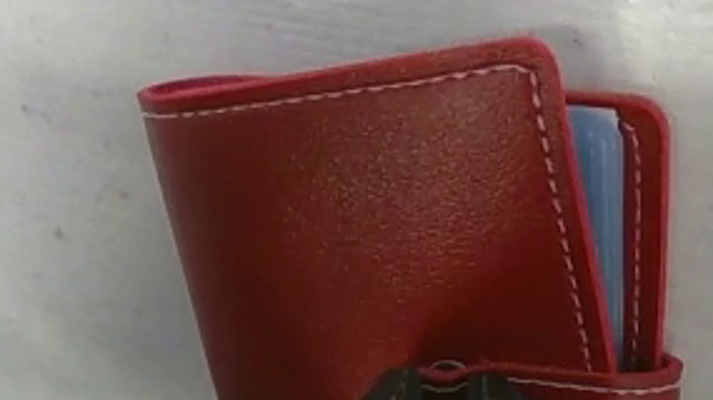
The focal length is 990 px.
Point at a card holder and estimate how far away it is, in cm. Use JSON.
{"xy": [376, 216], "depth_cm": 14.1}
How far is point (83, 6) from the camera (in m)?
0.165
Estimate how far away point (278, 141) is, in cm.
14.2
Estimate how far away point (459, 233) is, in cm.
13.9
